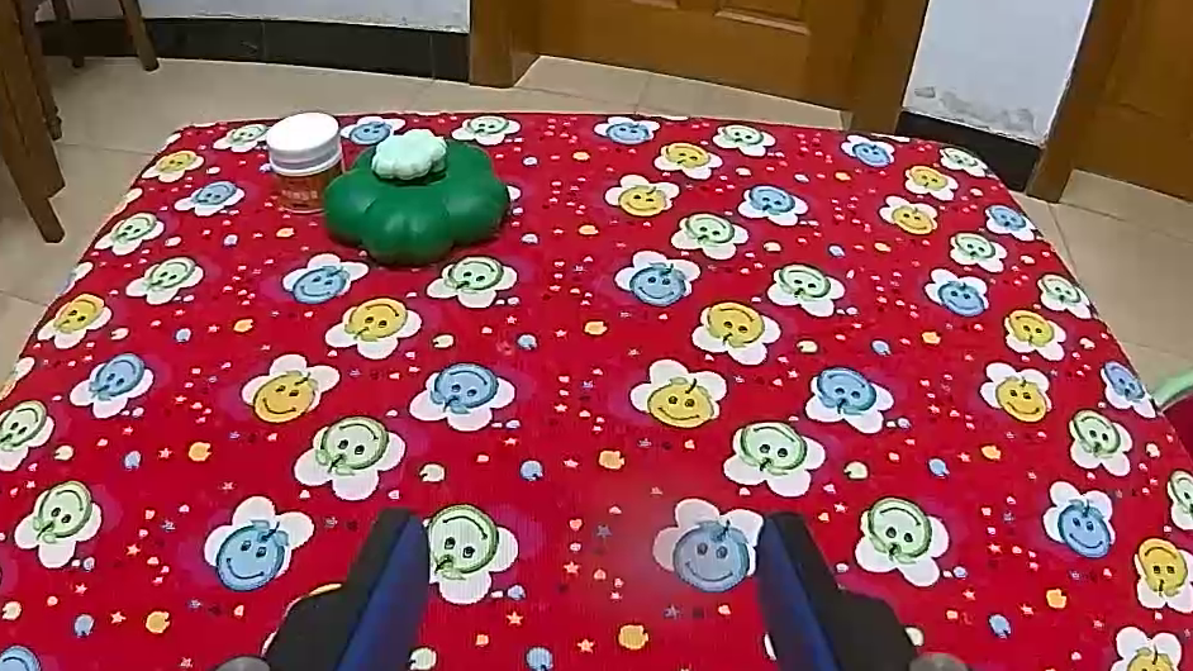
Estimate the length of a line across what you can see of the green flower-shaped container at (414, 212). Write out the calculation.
Real size: about 9.4 cm
Edges: (324, 216), (509, 193)
Apparent size = sqrt((509 - 324)^2 + (216 - 193)^2) = 186 px
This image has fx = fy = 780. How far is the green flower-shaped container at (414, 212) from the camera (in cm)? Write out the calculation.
Depth = focal length * real size / apparent size = 780 * 9.4 / 186 = 39.4 cm
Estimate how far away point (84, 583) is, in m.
0.223
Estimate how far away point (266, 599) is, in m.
0.232
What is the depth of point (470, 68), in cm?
174.5
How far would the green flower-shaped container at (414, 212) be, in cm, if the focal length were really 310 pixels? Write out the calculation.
Depth = focal length * real size / apparent size = 310 * 9.4 / 186 = 15.7 cm
